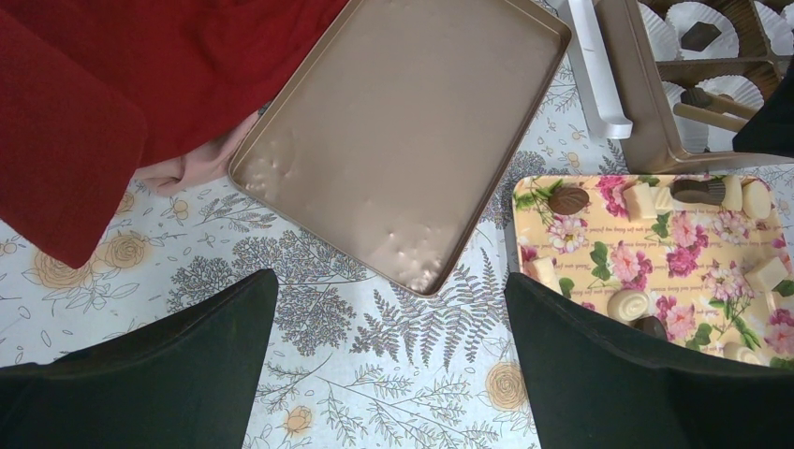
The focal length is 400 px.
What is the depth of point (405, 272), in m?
0.344
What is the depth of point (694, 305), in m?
0.385
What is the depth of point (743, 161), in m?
0.398
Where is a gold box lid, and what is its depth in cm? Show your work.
Location: (403, 140)
Endpoints: (311, 51), (506, 167)
Size in the image = √((506 − 311)² + (167 − 51)²) = 227 px
Actual size ≈ 20.9 cm
Depth = focal length × actual size / size in the image = 400 × 20.9 / 227 = 36.8 cm
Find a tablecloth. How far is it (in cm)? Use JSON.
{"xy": [388, 375], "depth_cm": 32.5}
